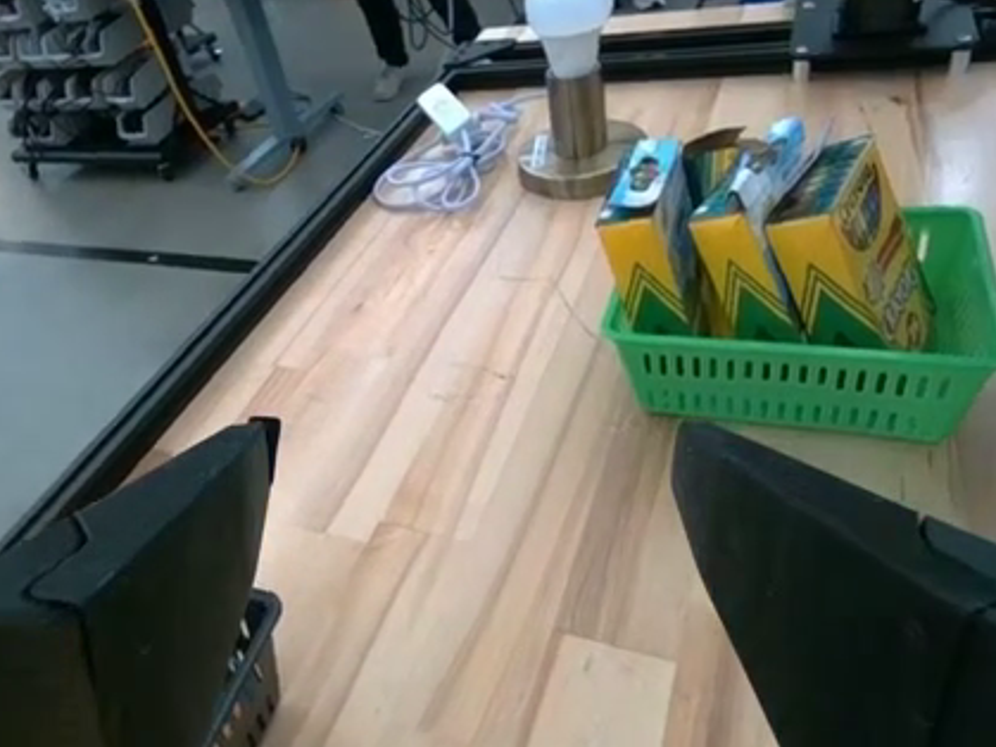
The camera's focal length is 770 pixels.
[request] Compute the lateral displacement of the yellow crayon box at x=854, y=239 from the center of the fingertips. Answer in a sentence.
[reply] Lining my fingers up with the yellow crayon box at x=854, y=239 takes a sideways move of 17.1 cm right.
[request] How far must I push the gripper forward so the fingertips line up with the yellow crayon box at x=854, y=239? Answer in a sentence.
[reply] Ignoring sideways offset, the yellow crayon box at x=854, y=239 is ahead of the fingertips along the approach axis by 20.9 cm.
